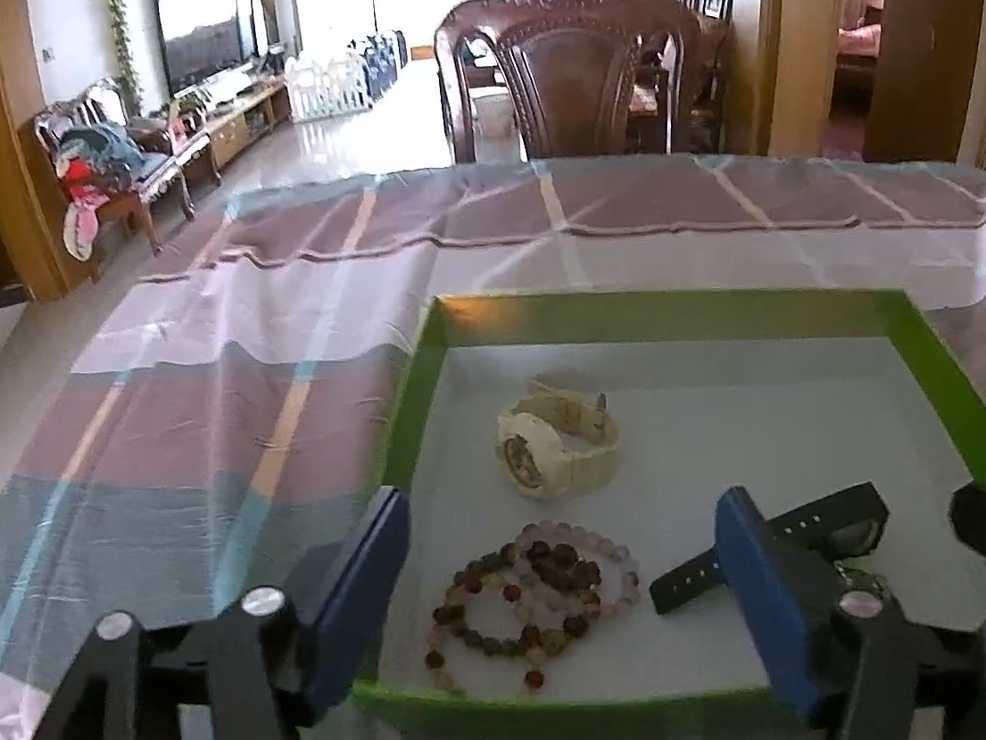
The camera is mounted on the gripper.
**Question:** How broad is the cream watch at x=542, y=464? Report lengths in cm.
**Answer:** Around 5.8 cm.

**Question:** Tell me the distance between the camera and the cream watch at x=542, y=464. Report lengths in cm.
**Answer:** Around 24.6 cm.

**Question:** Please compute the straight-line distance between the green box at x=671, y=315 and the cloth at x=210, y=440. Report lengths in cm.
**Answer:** Around 28.9 cm.

